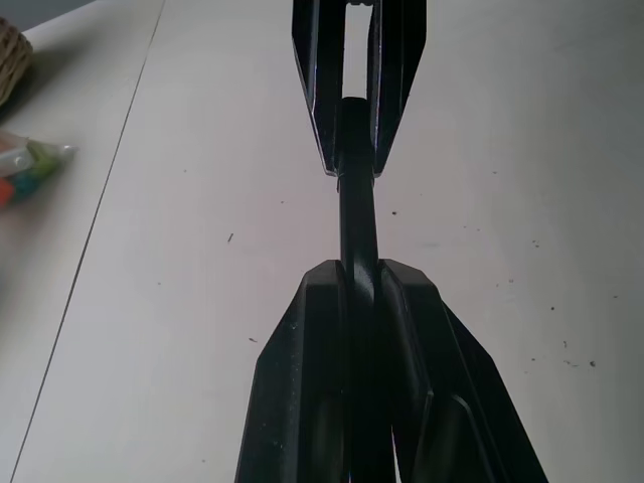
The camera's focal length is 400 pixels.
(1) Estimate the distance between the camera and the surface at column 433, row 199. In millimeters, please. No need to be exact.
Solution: Approximately 182mm
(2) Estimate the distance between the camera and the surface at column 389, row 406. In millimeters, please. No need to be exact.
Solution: Approximately 73mm
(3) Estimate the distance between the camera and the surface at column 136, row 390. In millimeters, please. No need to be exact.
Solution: Approximately 178mm
